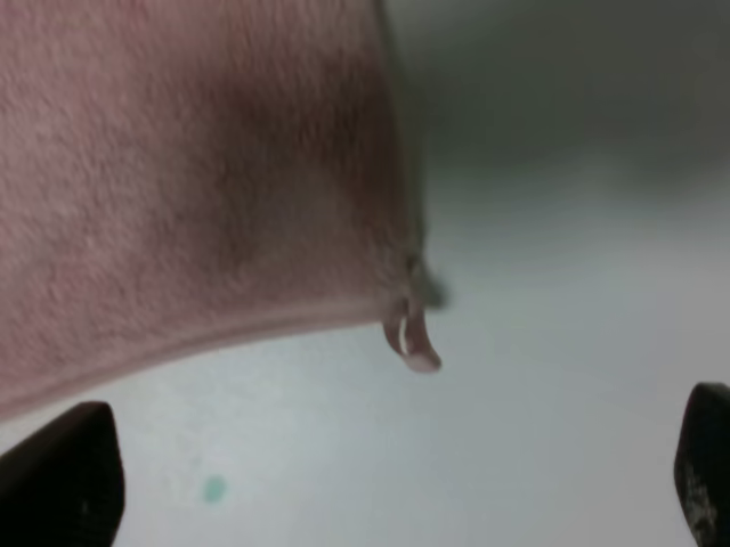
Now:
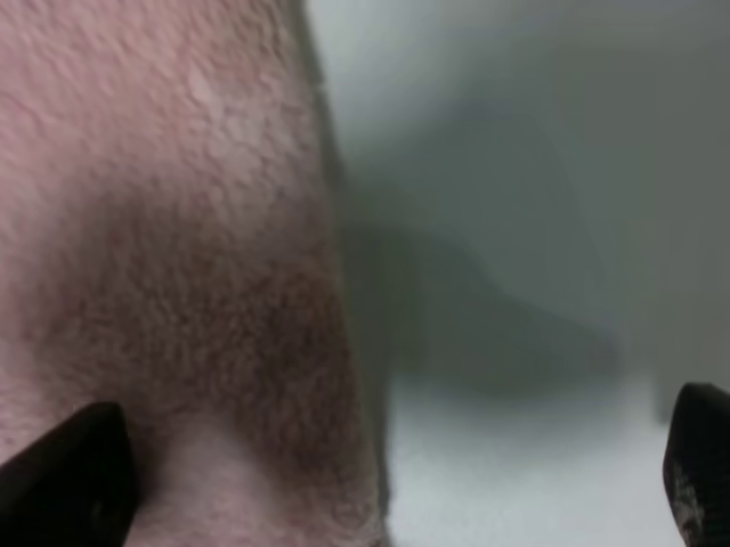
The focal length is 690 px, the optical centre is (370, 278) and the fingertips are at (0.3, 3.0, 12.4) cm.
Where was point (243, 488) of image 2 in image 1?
[328, 210]
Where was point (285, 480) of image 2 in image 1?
[356, 199]
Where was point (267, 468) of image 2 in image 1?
[344, 191]
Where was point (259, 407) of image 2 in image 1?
[338, 147]
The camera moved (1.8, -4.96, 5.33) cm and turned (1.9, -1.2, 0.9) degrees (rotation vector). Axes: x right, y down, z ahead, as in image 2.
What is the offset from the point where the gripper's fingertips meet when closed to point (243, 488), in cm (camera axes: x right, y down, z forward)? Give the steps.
Match in image 1: (328, 210)
Lens distortion: small
Corrected for the turn = (328, 210) rotated by (-1.9, 1.2, -0.9) degrees = (342, 234)
Shift in y = 234 - 488 = -254 px
Pixels from centre = 234 - 278 = -44 px
Depth = (focal length × move down - pixels from centre × move ahead) / shift = (690 × (-4.96) - (-44) × 5.33) / (-254) = (-3422.4 - (-234.52)) / (-254) = -3187.88 / (-254) = 12.6 cm
Right of the camera = (x - centre x) × depth / focal length = (243 - 370) × 12.6 / 690 = -2.3 cm
Down from the camera = (y - centre y) × depth / focal length = (488 - 278) × 12.6 / 690 = 3.8 cm
Offset = (right, down, depth) - fingertips = (-2.3, 3.8, 12.6) - (0.3, 3.0, 12.4) = (-2.6, 0.8, 0.2) cm
Would the fingertips close on that exact spot? maybe
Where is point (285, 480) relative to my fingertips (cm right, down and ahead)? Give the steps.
Match in image 1: (356, 199)
Lens distortion: small
Corrected for the turn = (356, 199) rotated by (-1.9, 1.2, -0.9) degrees = (369, 222)
Shift in y = 222 - 480 = -258 px
Pixels from centre = 222 - 278 = -56 px
Depth = (focal length × move down - pixels from centre × move ahead) / shift = (690 × (-4.96) - (-56) × 5.33) / (-258) = (-3422.4 - (-298.48)) / (-258) = -3123.92 / (-258) = 12.1 cm
Right of the camera = (x - centre x) × depth / focal length = (285 - 370) × 12.1 / 690 = -1.5 cm
Down from the camera = (y - centre y) × depth / focal length = (480 - 278) × 12.1 / 690 = 3.5 cm
Offset = (right, down, depth) - fingertips = (-1.5, 3.5, 12.1) - (0.3, 3.0, 12.4) = (-1.8, 0.5, -0.3) cm
Would the fingertips close on that exact spot? yes
